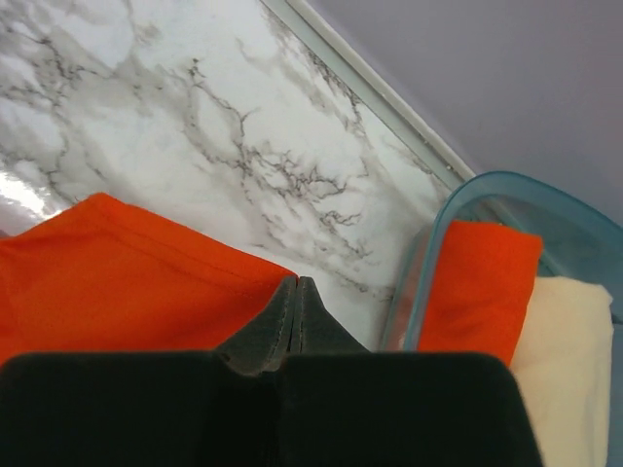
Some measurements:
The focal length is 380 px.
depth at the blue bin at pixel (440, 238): 24.7 cm
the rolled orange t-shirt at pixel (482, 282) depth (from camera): 27.3 cm
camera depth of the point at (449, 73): 30.0 cm
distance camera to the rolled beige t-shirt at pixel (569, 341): 29.7 cm
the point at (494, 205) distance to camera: 29.6 cm
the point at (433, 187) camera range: 34.7 cm
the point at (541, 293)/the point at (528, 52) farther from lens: the point at (541, 293)
